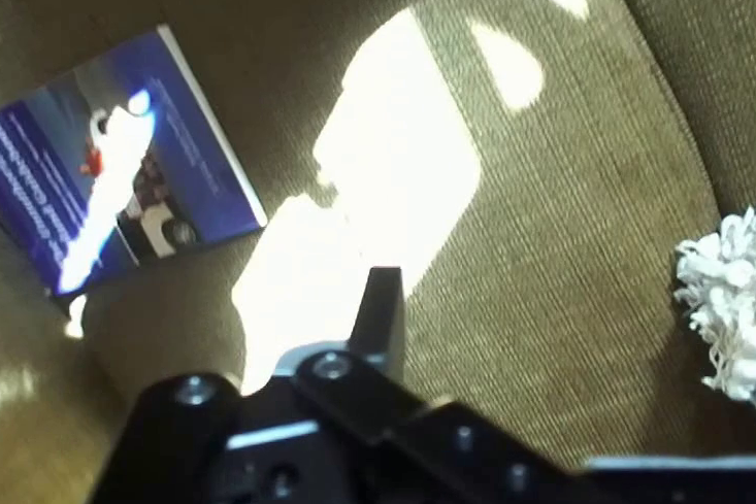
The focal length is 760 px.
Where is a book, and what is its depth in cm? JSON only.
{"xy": [101, 163], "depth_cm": 57.3}
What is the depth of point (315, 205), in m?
0.531
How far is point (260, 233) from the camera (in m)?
0.554
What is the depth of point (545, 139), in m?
0.464
